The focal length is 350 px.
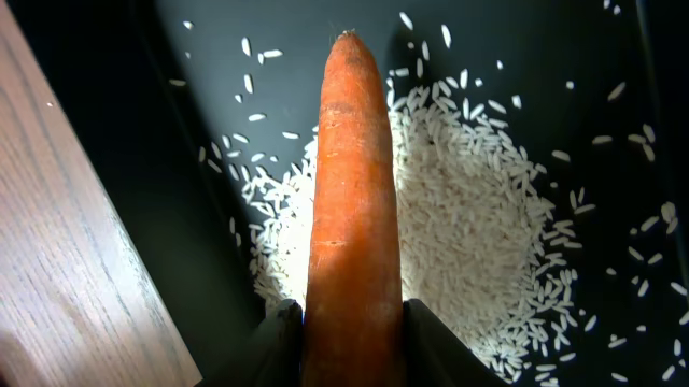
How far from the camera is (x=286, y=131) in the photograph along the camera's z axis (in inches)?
5.36

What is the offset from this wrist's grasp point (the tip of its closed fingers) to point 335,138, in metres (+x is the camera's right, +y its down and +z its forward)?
(-0.002, -0.049, 0.001)

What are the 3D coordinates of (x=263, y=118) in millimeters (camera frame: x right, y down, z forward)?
(-33, -29, 136)

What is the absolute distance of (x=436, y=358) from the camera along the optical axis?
0.06 metres

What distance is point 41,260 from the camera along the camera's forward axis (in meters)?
0.18

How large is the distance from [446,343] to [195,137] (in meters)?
0.12

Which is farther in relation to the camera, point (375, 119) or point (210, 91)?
point (210, 91)

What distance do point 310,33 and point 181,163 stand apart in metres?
0.07

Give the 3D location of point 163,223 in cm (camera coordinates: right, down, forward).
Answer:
(-6.7, 1.1, 12.7)

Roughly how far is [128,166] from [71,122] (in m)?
0.02

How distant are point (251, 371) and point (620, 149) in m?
0.14

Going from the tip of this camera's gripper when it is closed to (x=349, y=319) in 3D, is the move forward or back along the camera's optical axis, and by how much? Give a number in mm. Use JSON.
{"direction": "back", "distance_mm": 18}

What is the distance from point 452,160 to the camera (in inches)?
5.05

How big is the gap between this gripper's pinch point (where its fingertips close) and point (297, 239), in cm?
5.8

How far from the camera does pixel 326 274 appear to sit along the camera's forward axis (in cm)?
8.2

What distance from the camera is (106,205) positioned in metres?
0.16

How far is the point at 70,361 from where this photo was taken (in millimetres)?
194

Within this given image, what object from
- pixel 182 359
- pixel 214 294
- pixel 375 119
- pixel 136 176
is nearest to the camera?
pixel 375 119

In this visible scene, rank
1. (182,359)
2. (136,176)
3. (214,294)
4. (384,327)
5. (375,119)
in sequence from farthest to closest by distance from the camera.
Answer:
1. (182,359)
2. (214,294)
3. (136,176)
4. (375,119)
5. (384,327)

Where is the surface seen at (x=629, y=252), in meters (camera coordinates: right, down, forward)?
(0.105, 0.022, 0.129)

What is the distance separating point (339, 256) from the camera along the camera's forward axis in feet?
0.27

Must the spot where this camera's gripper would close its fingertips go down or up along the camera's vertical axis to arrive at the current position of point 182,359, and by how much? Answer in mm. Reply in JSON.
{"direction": "down", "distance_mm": 53}

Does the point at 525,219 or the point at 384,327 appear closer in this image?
the point at 384,327

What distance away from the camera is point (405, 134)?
12.9cm

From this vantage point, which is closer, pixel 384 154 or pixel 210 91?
pixel 384 154

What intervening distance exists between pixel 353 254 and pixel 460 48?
0.08 m

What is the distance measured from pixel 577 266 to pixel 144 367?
21.5 cm
